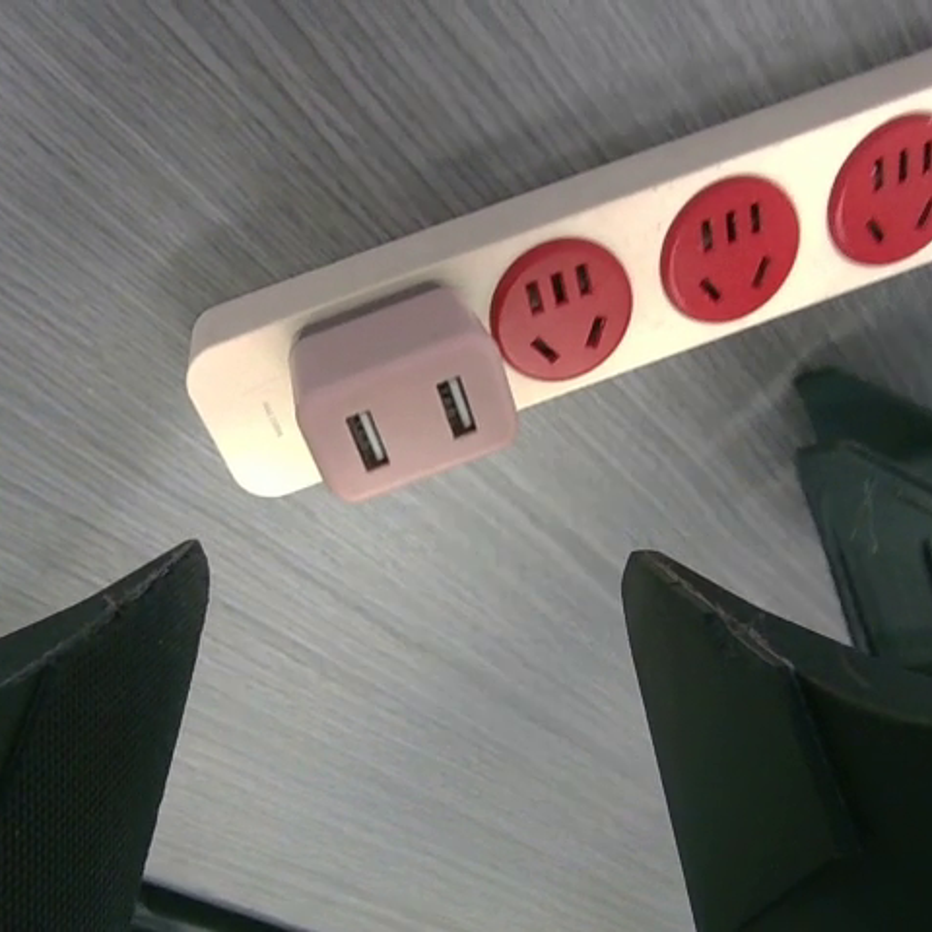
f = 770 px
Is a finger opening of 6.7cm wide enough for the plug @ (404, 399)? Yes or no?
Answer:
Yes.
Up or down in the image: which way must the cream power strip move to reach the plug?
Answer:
Down.
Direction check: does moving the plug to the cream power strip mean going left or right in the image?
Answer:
Right.
